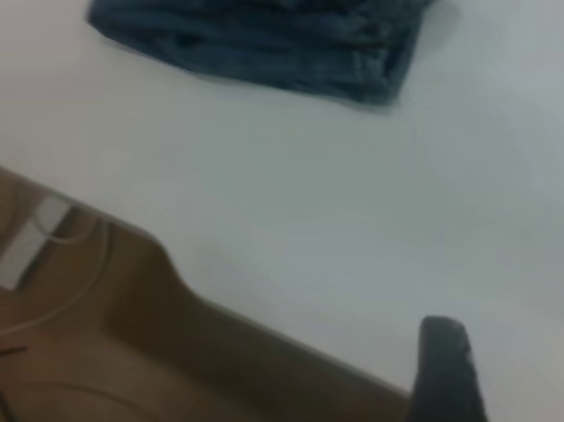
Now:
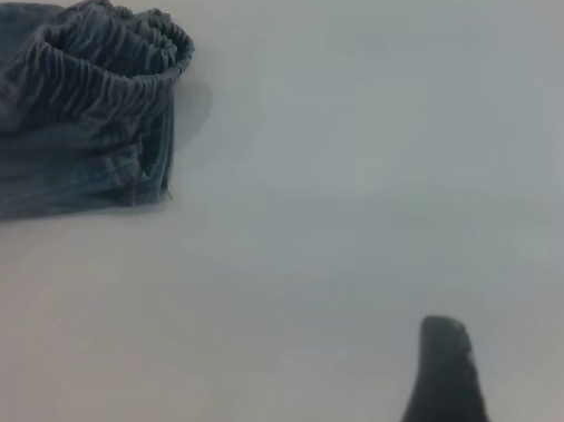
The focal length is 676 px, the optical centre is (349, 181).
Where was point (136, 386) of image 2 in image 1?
[332, 261]
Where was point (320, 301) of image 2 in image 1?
[510, 244]
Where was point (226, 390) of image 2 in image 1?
[406, 291]
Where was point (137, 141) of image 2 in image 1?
[385, 46]
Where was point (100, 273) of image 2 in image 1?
[324, 154]
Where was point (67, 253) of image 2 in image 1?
[300, 128]
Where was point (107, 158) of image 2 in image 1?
[356, 55]
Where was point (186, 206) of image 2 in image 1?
[410, 118]
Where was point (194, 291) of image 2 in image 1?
[399, 196]
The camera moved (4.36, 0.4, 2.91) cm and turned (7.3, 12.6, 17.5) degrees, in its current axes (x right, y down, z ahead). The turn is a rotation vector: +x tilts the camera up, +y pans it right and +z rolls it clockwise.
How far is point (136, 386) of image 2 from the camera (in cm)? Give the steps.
Same point in image 1: (332, 261)
Lens distortion: small
Corrected for the turn = (332, 261) rotated by (-7.3, -12.6, -17.5) degrees = (220, 377)
Disparity in x = 220 - 136 = 84 px
Pixels from centre = 220 - 349 = -129 px
Depth = (focal length * move right - pixels from centre * move ahead) / disparity = (676 * 4.36 - (-129) * 2.91) / 84 = (2947.36 - (-375.39)) / 84 = 3322.75 / 84 = 39.6 cm
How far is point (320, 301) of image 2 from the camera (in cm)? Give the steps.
Same point in image 1: (510, 244)
Lens distortion: small
Corrected for the turn = (510, 244) rotated by (-7.3, -12.6, -17.5) degrees = (386, 299)
Disparity in x = 386 - 320 = 66 px
Pixels from centre = 386 - 349 = 37 px
Depth = (focal length * move right - pixels from centre * move ahead) / disparity = (676 * 4.36 - 37 * 2.91) / 66 = (2947.36 - 107.67) / 66 = 2839.69 / 66 = 43.0 cm
